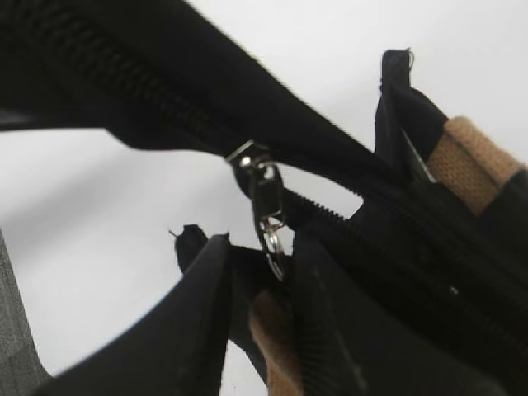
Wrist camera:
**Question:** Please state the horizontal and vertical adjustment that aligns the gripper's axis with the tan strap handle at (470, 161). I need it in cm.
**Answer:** 7.1 cm to the right, 2.3 cm up

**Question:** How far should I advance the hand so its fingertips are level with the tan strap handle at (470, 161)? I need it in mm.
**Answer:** Approx. 26 mm

